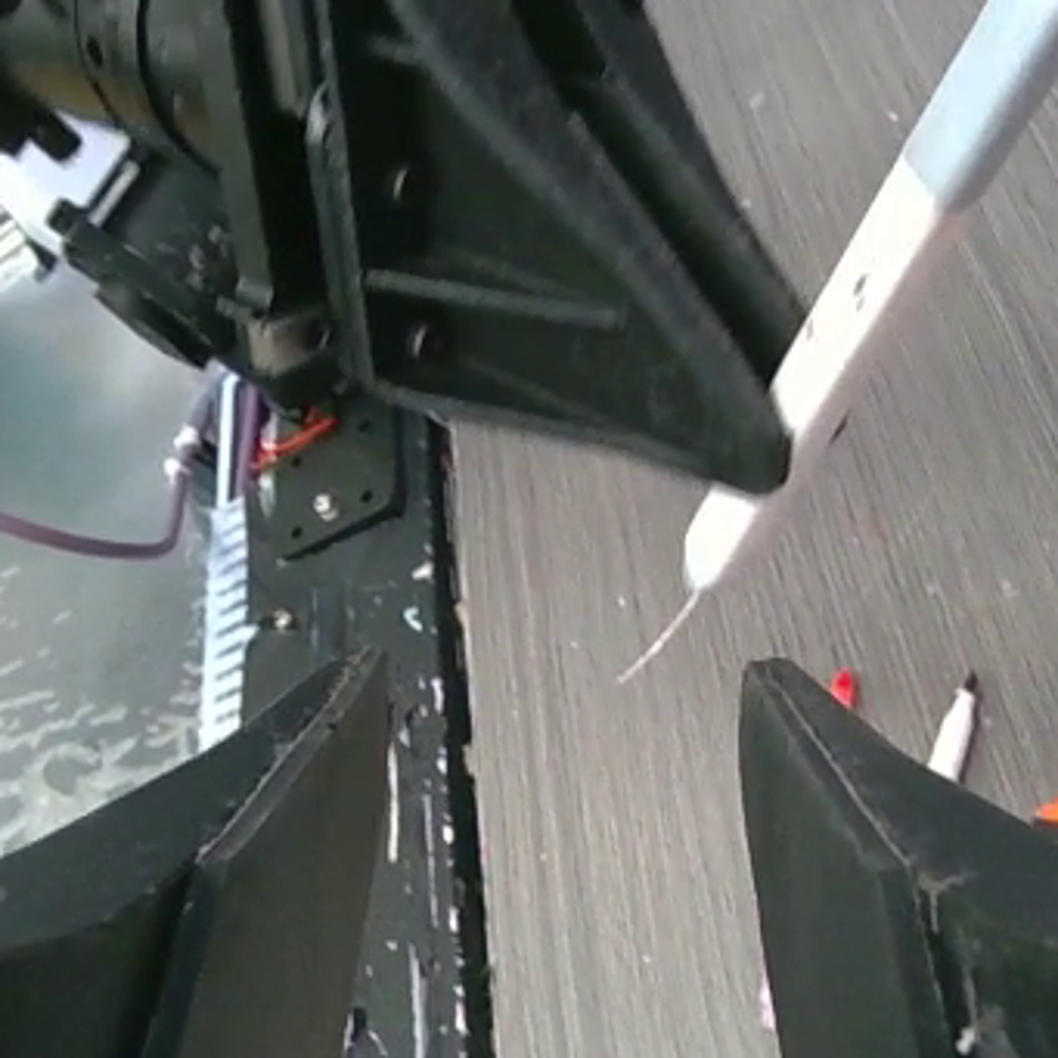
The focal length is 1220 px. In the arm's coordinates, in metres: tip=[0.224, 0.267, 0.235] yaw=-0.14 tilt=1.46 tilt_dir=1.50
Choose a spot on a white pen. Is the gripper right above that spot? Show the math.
White pen: pixel (957, 727)
Where the gripper would land: (992, 1007)
Gap right in the image ≈ 0.005 m (as if seen from straight overhead; perspective puts the point's pixel left of the landing spot)
Gap up in the image ≈ 0.073 m
Image right, in the arm's axes = (cos(yaw), sin(yaw)) = (cos(-0.14), sin(-0.14)) = (0.990, -0.140)
Image up, in the arm's axes = (-sin(yaw), cos(yaw)) = (0.140, 0.990)
Move = gap right · image right + gap up · image up = 0.005 · (0.990, -0.140) + 0.073 · (0.140, 0.990) = (0.015, 0.072) m
Target = tip + move = (0.224, 0.267) + (0.015, 0.072) = (0.239, 0.339) m
Distance to move = √(0.015² + 0.072²) = 0.074 m
Lined up (within 0.02 m)? 0.074 ≥ 0.02, so no
